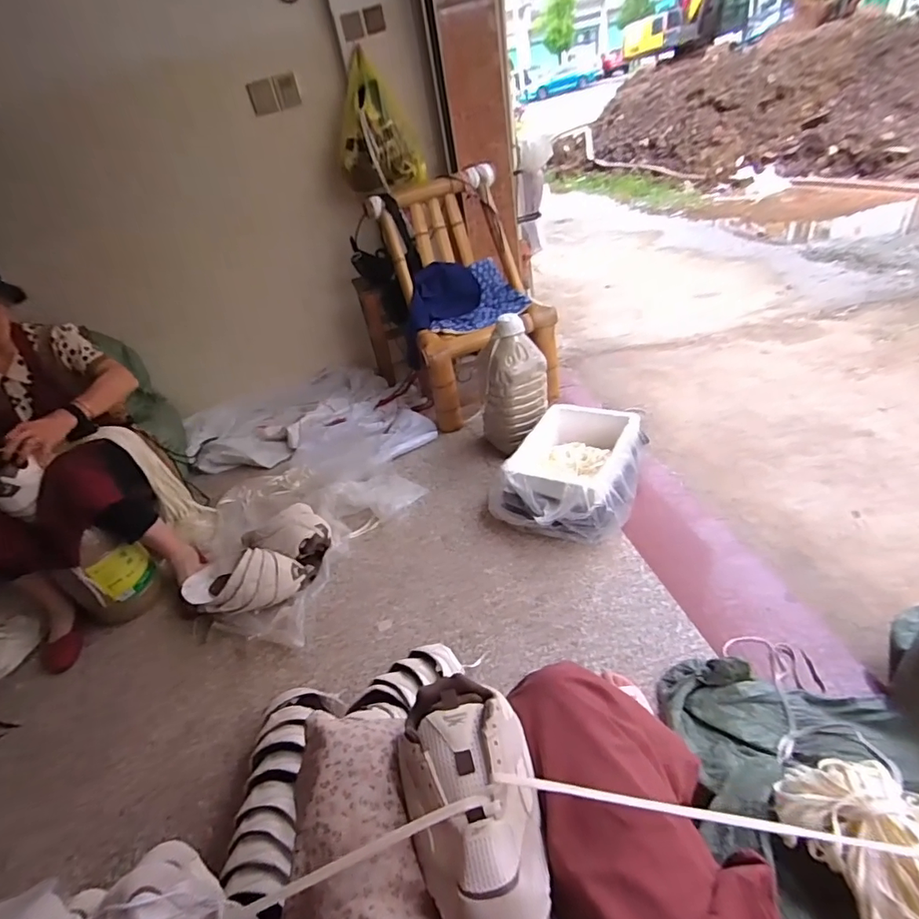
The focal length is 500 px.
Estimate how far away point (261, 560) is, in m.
1.24
